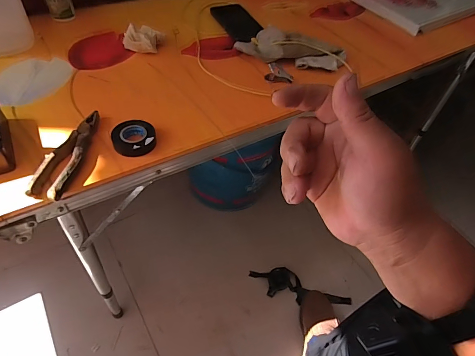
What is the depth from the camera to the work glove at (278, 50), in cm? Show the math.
Edges: (236, 41), (339, 67)
True size across the line of sight: about 21.7 cm
Size in the image = sqrt((339 - 236)^2 + (67 - 41)^2) = 106 px
Focal length: about 330 px
Depth = focal length * true size / size in the image = 330 * 21.7 / 106 = 67.6 cm
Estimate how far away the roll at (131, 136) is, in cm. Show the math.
Edges: (110, 138), (156, 138)
True size across the line of sight: about 6.8 cm
Size in the image = 156 - 110 = 46 px
Depth = focal length * true size / size in the image = 330 * 6.8 / 46 = 48.8 cm
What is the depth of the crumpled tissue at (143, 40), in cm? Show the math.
Edges: (124, 33), (160, 44)
True size across the line of sight: about 7.6 cm
Size in the image = sqrt((160 - 124)^2 + (44 - 33)^2) = 38 px
Depth = focal length * true size / size in the image = 330 * 7.6 / 38 = 66.0 cm
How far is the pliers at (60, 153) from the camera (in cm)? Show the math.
Edges: (97, 110), (38, 198)
True size across the line of sight: about 14.8 cm
Size in the image = sqrt((97 - 38)^2 + (198 - 110)^2) = 106 px
Depth = focal length * true size / size in the image = 330 * 14.8 / 106 = 46.1 cm
